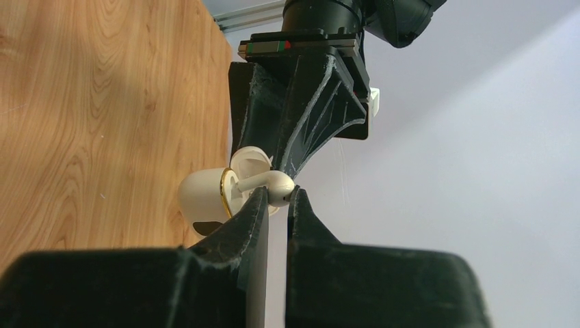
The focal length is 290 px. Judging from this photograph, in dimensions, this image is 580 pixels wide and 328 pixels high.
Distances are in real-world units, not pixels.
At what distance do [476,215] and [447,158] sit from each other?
10.4cm

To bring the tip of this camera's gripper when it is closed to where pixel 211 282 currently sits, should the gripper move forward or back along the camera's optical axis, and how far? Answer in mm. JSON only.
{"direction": "back", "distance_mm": 103}

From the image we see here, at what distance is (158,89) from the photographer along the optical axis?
1.380 feet

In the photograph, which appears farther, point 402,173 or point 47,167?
point 402,173

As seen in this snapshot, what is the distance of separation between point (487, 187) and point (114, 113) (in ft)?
1.844

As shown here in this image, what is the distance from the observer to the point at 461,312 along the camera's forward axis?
0.098 feet

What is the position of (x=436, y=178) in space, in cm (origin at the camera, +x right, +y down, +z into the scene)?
(26.0, 2.9, 51.0)

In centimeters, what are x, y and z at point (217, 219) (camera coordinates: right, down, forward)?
(-3.4, 2.9, 14.6)

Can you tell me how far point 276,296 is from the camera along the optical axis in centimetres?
3.0

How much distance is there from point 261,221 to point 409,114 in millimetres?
529

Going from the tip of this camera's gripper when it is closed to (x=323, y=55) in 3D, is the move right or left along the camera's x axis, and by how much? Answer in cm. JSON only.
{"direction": "right", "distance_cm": 2.6}

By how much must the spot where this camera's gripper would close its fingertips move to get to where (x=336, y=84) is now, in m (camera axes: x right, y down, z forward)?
(0.036, -0.066, 0.030)

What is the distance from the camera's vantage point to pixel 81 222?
0.281 meters

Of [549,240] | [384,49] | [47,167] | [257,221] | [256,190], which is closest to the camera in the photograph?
[257,221]

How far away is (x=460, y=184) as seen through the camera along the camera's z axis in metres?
0.497

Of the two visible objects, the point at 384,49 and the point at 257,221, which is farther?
the point at 384,49

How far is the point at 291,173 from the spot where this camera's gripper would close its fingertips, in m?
0.029

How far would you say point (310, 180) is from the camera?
568mm

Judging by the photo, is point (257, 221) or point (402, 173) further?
point (402, 173)

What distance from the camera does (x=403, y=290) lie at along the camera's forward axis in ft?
0.100

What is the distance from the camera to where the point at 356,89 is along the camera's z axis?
0.766 feet

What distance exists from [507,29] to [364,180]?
0.402 meters

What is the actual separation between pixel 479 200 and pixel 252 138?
463 mm

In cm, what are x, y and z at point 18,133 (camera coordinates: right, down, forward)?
(-21.8, -2.3, 23.7)

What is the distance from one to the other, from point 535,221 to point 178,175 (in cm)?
55.9

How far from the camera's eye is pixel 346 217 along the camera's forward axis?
53.1 centimetres

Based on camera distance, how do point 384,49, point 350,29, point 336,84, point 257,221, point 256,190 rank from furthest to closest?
point 384,49, point 350,29, point 336,84, point 256,190, point 257,221
